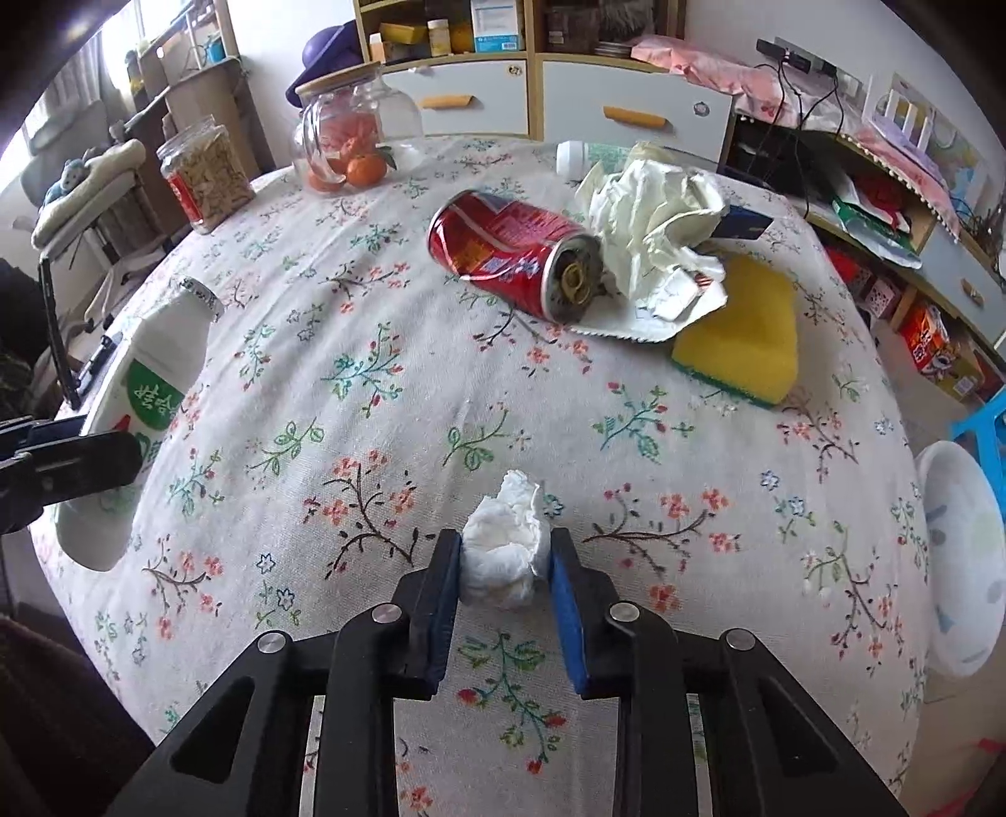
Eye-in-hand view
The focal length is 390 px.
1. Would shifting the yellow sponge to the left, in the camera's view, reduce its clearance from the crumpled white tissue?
Yes
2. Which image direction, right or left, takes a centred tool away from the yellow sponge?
Left
